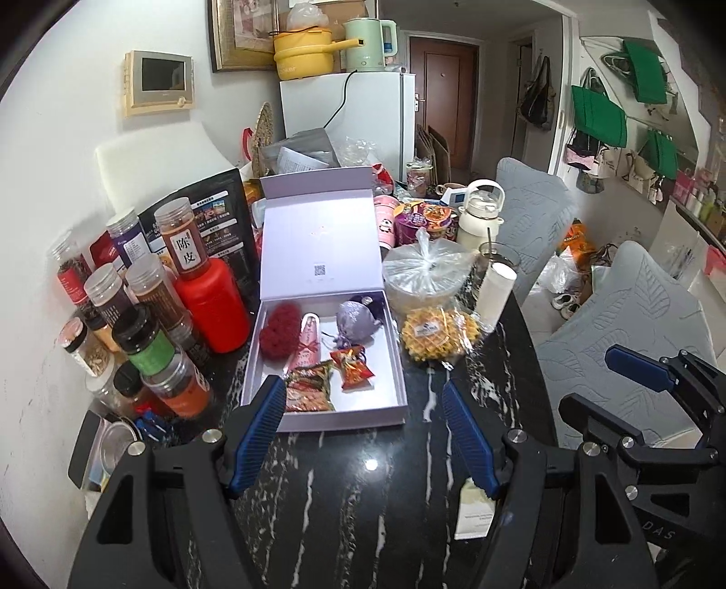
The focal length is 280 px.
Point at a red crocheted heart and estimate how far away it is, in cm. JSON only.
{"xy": [279, 333], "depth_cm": 42.1}
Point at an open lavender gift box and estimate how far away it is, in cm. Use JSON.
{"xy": [345, 424], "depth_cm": 35.1}
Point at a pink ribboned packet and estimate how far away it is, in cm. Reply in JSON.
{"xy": [307, 347], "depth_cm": 45.4}
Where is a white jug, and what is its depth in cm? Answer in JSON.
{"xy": [481, 213], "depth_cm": 54.7}
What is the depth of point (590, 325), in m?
0.49
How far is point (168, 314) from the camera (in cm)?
32.7
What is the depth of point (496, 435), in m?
0.07
